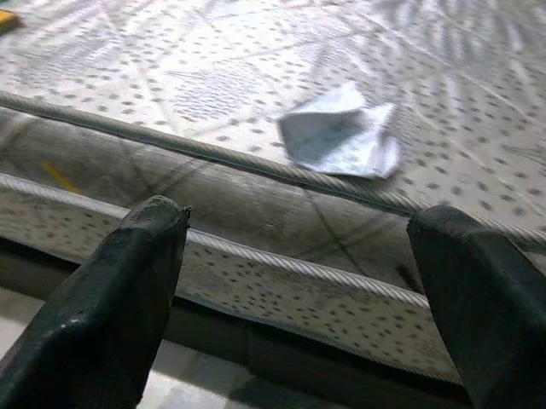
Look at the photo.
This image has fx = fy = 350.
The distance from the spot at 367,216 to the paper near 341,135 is 5.9 cm.
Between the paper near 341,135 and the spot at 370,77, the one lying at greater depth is the spot at 370,77.
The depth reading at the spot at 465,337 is 7.5 cm.
